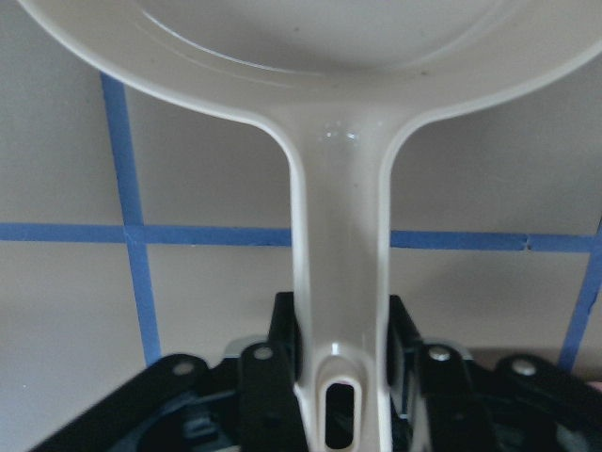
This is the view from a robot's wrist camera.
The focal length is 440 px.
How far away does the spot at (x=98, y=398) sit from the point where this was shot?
about 25.5 cm
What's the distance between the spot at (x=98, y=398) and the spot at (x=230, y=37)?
about 21.5 cm
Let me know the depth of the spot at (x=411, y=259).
about 22.4 cm
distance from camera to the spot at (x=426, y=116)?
about 14.6 cm
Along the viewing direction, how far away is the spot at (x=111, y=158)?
about 20.8 cm
